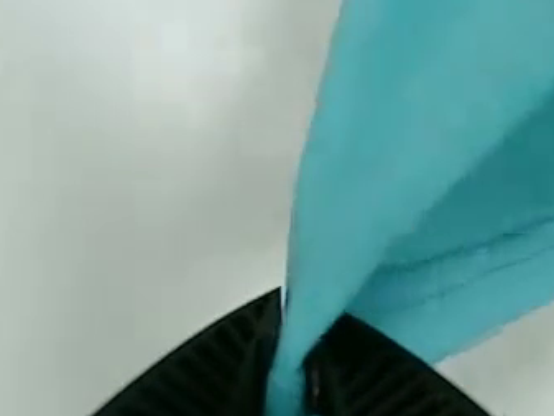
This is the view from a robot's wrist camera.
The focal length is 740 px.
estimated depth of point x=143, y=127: 12.7 inches
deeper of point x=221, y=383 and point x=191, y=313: Point x=191, y=313
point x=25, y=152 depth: 13.9 inches
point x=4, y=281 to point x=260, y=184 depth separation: 2.9 inches
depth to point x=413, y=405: 4.2 inches
